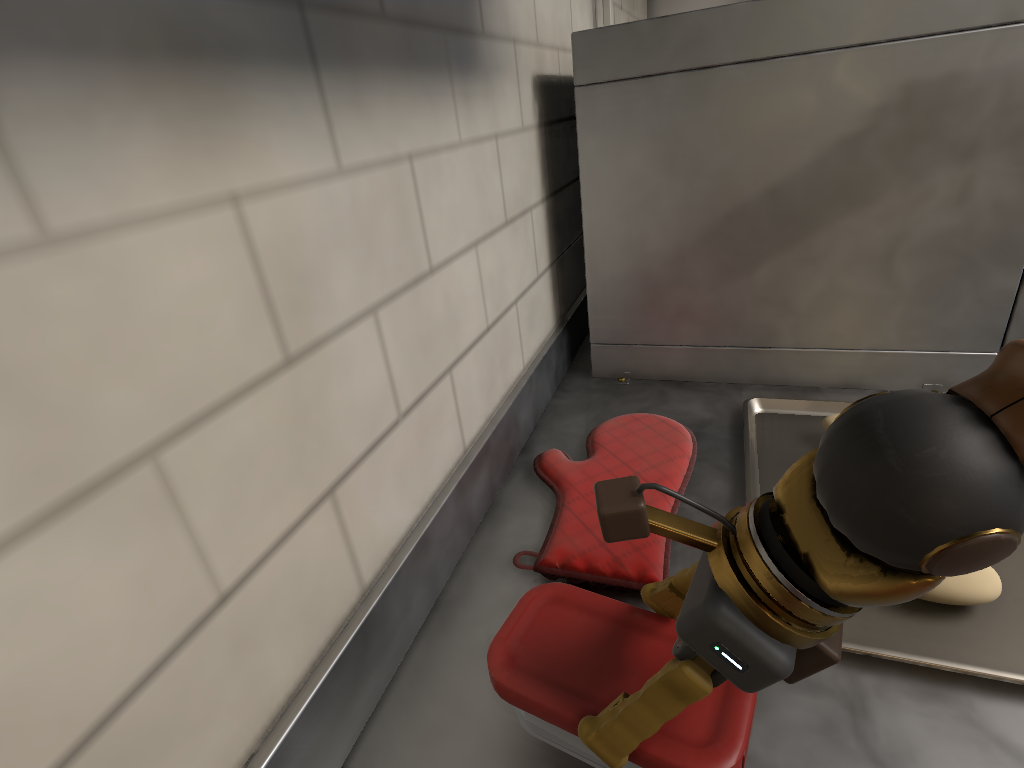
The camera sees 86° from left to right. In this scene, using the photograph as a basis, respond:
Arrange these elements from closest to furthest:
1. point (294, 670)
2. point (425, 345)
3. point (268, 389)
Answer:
point (268, 389) → point (294, 670) → point (425, 345)

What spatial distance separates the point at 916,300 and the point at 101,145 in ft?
2.696

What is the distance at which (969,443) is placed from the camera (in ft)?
0.635

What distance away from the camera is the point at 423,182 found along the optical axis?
48.4cm

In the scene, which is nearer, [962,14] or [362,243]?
[362,243]

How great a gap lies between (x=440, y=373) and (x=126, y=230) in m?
0.309

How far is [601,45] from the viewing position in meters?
0.679

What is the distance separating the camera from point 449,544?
1.768 feet

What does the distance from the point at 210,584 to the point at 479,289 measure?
1.301 ft

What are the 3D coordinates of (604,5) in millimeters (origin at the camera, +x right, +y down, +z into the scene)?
(170, -694, 1011)

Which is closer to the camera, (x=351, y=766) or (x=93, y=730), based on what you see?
(x=93, y=730)

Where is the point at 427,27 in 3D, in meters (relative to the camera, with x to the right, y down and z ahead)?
(-0.073, -0.309, 0.478)

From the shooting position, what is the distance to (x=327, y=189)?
0.368 metres

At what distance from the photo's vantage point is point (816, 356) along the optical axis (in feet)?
2.506

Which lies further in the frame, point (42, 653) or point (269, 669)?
point (269, 669)

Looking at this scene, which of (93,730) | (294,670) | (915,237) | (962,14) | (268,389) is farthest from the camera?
(915,237)

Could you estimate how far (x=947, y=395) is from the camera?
0.213 metres

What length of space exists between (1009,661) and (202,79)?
64.2cm

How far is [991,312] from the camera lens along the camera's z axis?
67.2 cm

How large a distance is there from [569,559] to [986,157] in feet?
2.072

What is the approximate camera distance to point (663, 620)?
39.0cm

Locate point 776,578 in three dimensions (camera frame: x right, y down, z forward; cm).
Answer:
(11.7, 8.6, 24.3)

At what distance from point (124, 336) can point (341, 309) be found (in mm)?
154
